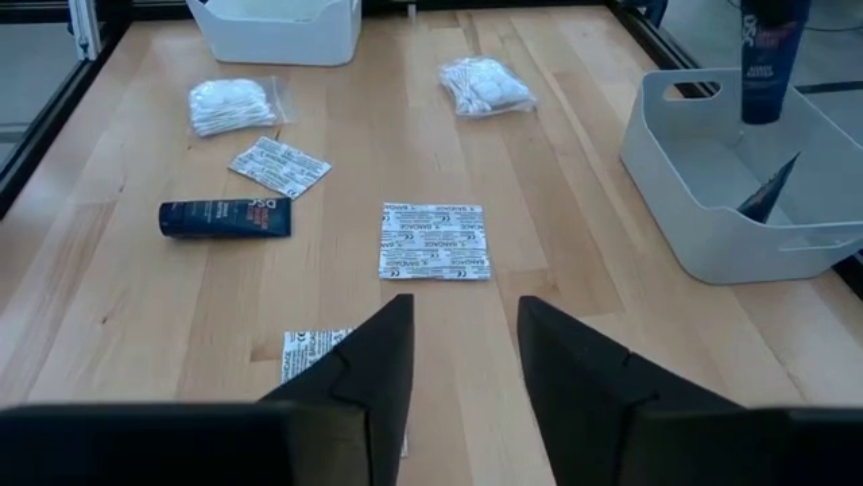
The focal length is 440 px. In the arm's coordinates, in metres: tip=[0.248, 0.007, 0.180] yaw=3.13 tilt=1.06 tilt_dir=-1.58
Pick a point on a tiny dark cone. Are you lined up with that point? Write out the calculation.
Tiny dark cone: at (765, 189)
Spot straight below the gripper: below the picture
Offset right in the picture ≈ 0.220 m
Offset up in the picture ≈ 0.166 m
Picture right, in the arm's axes = (cos(yaw), sin(yaw)) = (cos(3.13), sin(3.13)) = (-1.000, 0.012)
Picture up, in the arm's axes = (-sin(yaw), cos(yaw)) = (-0.012, -1.000)
Move = offset right × picture right + offset up × picture up = 0.220 × (-1.000, 0.012) + 0.166 × (-0.012, -1.000) = (-0.222, -0.163) m
New position = tip + move = (0.248, 0.007) + (-0.222, -0.163) = (0.026, -0.156) m
Length of the move = √((-0.222)² + (-0.163)²) = 0.275 m
Lined up (within 0.02 m)? 0.275 ≥ 0.02, so no
